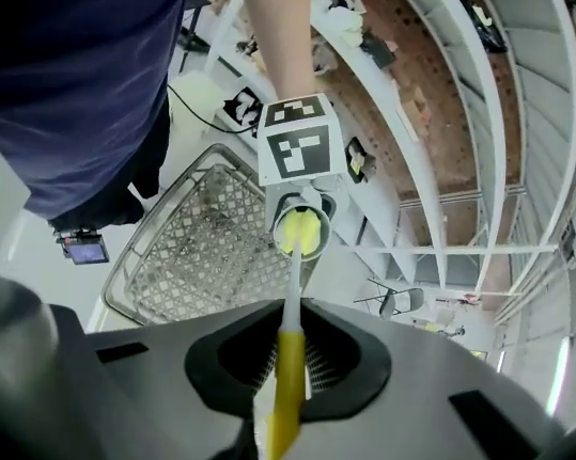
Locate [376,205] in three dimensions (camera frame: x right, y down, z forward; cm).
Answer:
(73.5, -19.8, 122.1)

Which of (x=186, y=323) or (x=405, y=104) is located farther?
(x=405, y=104)

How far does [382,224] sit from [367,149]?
663 mm

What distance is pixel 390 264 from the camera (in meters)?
2.128

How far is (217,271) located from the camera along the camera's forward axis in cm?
49.6

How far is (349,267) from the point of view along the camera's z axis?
1900 millimetres

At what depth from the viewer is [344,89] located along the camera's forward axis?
944 mm

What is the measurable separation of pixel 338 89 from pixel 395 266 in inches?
90.54

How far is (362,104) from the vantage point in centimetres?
98.0

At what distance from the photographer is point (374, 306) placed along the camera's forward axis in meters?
2.241

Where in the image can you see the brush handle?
[284, 394]

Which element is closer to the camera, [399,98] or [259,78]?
[399,98]

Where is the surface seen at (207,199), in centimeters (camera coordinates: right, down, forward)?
(-25.7, -9.7, 48.3)

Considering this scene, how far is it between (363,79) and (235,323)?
2.525ft

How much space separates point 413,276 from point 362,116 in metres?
2.023

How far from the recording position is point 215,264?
0.493 metres

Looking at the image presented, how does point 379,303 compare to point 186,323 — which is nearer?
point 186,323

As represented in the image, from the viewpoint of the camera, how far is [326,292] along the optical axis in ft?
5.525
